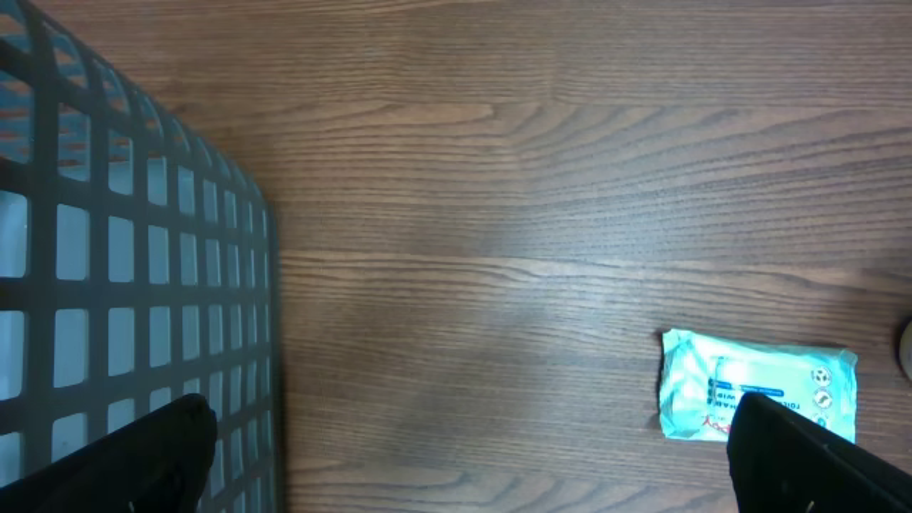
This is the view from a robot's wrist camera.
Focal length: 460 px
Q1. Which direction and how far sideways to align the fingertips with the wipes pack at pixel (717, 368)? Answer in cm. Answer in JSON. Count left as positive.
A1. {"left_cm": -17.7}

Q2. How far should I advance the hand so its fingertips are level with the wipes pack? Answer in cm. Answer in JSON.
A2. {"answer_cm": 17.9}

